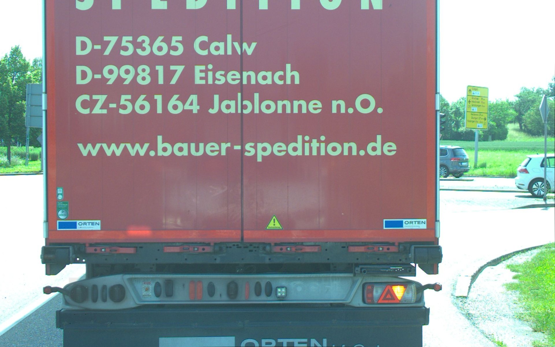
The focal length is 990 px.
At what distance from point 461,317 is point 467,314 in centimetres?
33

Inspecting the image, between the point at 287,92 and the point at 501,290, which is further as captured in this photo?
the point at 501,290

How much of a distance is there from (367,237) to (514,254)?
29.4 ft

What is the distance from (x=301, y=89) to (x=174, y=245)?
1.30 m

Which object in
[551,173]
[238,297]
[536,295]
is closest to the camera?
[238,297]

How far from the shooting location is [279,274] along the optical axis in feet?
28.3

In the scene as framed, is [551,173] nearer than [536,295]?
No

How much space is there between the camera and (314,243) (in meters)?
6.33

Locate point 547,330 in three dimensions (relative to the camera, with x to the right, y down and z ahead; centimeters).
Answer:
(245, 143, 891)

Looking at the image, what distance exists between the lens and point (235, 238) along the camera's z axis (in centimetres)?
632

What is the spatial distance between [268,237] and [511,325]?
393 centimetres

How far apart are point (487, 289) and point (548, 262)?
11.0ft

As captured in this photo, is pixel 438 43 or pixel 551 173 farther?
pixel 551 173

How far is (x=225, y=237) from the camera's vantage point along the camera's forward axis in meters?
6.30

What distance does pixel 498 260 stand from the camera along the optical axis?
45.2ft

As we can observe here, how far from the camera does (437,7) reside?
6.27 meters

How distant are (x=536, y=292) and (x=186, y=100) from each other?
6.34 metres

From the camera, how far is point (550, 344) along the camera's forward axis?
8434 mm

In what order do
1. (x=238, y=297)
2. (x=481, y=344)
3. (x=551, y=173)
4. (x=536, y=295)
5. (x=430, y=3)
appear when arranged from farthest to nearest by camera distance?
(x=551, y=173) → (x=536, y=295) → (x=481, y=344) → (x=238, y=297) → (x=430, y=3)

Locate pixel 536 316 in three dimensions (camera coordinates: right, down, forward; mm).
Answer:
(2544, 1417, 9658)

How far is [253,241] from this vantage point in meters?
6.30

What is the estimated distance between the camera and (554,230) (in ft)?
69.1

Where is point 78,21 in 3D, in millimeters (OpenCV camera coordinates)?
(-1247, -936, 6270)
